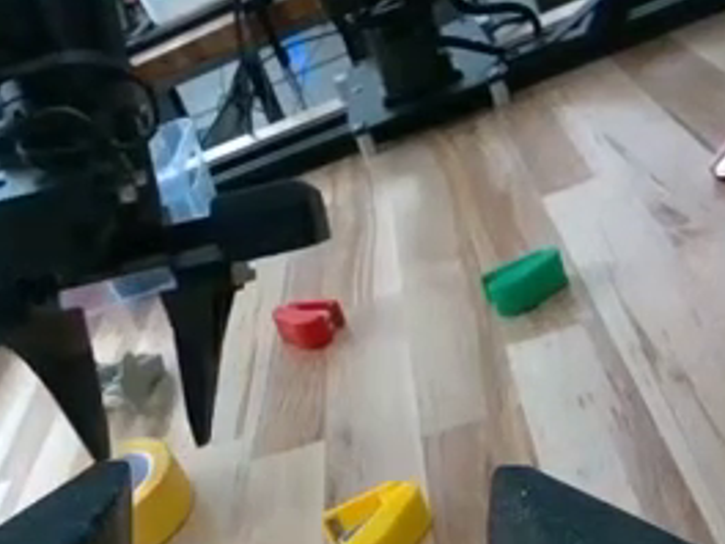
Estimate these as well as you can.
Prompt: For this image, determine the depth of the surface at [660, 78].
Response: 0.65 meters

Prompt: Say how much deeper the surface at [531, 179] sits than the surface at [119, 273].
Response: 0.22 meters

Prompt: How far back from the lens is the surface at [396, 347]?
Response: 0.46 meters

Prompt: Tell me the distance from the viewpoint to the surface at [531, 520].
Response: 0.10 meters

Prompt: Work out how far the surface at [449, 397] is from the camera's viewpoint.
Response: 0.40 meters

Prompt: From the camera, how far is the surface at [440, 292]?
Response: 0.49 meters

